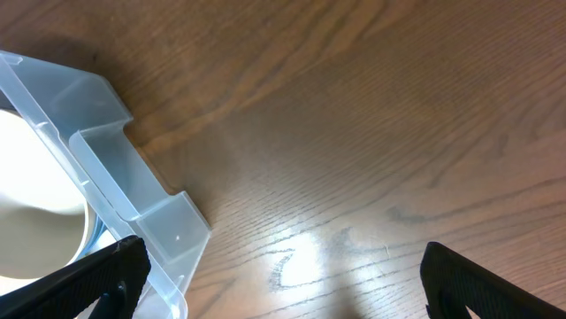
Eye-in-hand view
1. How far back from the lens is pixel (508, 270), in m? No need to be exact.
0.33
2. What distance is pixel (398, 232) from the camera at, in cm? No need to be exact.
33
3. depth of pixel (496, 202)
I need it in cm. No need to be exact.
31
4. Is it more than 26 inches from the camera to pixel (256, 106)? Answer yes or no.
no
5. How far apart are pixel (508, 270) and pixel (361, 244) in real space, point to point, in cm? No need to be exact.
17
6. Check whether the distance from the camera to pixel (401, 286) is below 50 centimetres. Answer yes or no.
yes
